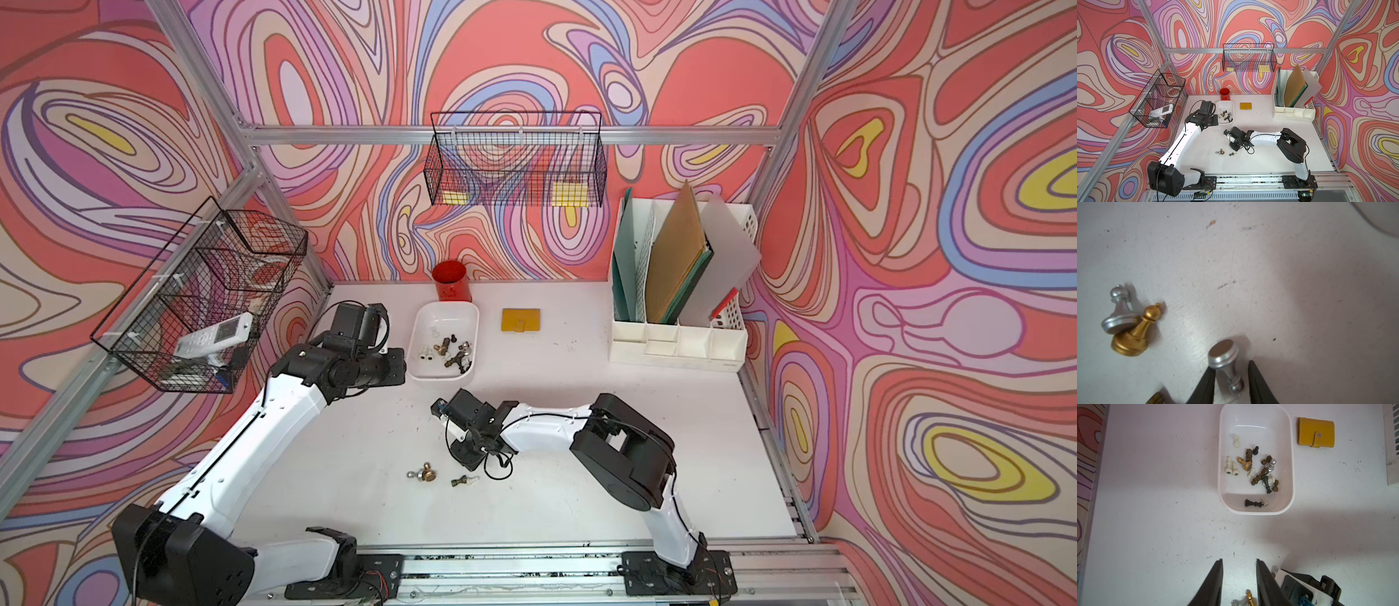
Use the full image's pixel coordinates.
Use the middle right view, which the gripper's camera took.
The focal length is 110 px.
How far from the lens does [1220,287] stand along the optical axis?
0.104m

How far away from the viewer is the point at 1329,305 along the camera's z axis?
0.095 metres

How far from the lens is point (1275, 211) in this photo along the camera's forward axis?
0.336 ft

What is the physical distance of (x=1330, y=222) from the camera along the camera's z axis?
9.8 cm

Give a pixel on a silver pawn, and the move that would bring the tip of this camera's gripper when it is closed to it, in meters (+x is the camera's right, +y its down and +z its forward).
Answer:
[1225, 357], offset (-0.006, -0.014, -0.015)

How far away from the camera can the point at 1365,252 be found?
94mm

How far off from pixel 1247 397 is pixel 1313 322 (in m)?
0.083

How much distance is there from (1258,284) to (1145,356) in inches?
4.89

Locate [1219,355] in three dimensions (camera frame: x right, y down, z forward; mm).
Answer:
(-9, 36, 82)

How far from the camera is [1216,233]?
10.7cm

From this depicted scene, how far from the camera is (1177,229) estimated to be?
0.110 m

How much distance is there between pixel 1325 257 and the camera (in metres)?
0.097

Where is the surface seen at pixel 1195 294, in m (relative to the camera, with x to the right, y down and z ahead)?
(-0.034, -0.007, 0.106)

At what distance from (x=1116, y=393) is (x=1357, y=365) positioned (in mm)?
217
